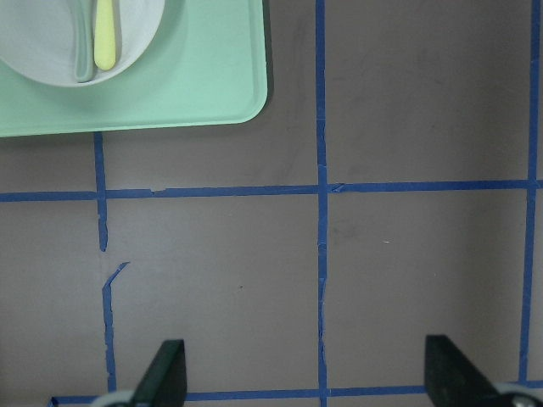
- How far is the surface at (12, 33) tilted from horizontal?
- 8 degrees.
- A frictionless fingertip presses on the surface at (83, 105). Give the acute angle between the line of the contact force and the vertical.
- 2 degrees.
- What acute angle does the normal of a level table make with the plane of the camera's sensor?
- 85 degrees.
